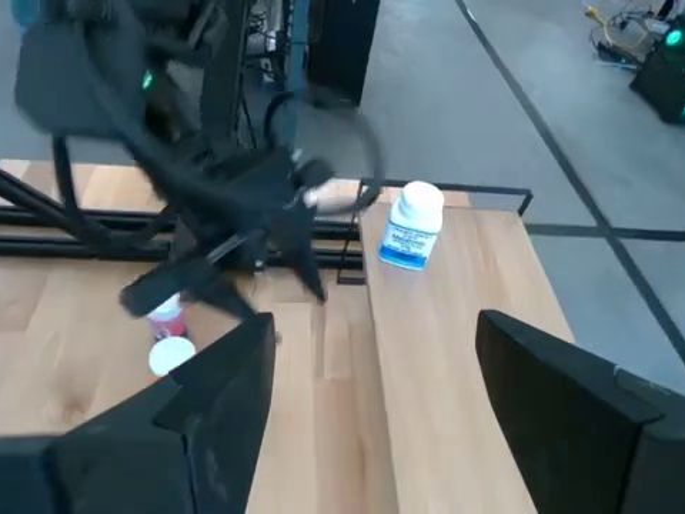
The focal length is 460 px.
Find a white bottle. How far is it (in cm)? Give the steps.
Location: (417, 212)
Opposite edges: (402, 266), (426, 183)
Size in pixels = √((426 - 402)² + (266 - 183)²) = 86 px
Physical size ≈ 8.6 cm
Distance = focal length · physical size / size in pixels = 460 · 8.6 / 86 = 46.0 cm
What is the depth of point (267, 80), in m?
1.96
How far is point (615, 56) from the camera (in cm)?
284.1
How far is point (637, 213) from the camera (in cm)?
189.0
